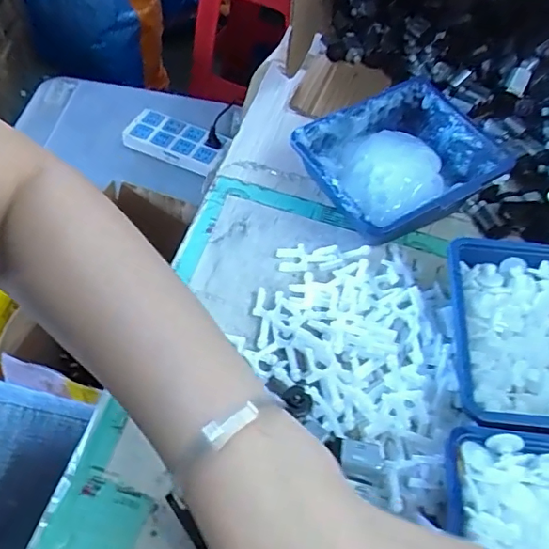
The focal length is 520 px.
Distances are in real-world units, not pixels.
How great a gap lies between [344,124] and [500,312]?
18.3 centimetres

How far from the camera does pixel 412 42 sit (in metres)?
0.53

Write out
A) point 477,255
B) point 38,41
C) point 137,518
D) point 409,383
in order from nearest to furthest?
point 137,518
point 409,383
point 477,255
point 38,41

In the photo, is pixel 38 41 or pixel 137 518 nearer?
pixel 137 518

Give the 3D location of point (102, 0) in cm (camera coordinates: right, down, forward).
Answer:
(-43.3, -69.2, 131.9)

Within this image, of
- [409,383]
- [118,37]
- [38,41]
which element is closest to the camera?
[409,383]

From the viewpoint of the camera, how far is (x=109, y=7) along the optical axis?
1.33m

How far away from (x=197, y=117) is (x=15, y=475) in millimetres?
795

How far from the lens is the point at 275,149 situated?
425 mm

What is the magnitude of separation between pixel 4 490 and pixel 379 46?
1.658 ft

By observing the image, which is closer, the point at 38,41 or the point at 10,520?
the point at 10,520

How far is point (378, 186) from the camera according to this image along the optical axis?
0.38 metres

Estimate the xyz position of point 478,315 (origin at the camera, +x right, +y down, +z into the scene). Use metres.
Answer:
(0.120, 0.024, 0.308)

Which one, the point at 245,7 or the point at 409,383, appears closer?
the point at 409,383

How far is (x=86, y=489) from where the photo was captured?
0.861 ft

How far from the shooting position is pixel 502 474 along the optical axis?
9.51 inches

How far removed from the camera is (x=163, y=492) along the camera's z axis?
10.49 inches

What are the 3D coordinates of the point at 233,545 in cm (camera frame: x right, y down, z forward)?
(-1.3, 8.5, 16.3)

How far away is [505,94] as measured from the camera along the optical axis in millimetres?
476

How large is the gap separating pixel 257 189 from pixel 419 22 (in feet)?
0.83

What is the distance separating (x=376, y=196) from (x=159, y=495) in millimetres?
242

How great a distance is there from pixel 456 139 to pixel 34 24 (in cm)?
153.7

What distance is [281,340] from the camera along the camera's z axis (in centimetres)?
32.3
